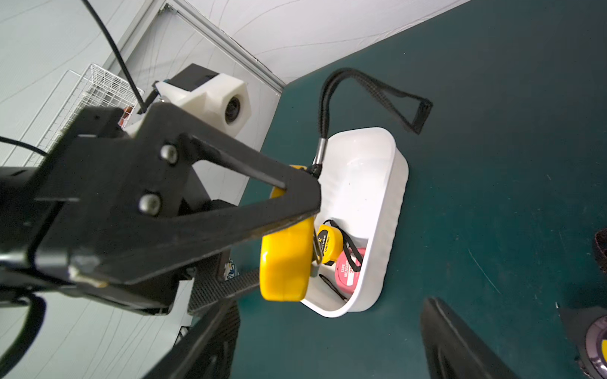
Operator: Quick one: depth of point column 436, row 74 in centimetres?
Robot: 39.9
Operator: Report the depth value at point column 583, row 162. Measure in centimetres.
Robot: 22.5
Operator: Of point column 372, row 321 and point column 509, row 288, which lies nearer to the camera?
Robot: point column 509, row 288
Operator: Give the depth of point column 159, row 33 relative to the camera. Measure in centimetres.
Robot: 65.2
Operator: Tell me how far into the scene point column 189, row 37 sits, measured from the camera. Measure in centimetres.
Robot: 69.2
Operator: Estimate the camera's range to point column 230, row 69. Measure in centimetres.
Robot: 75.4
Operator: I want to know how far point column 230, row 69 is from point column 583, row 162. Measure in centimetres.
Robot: 78.9
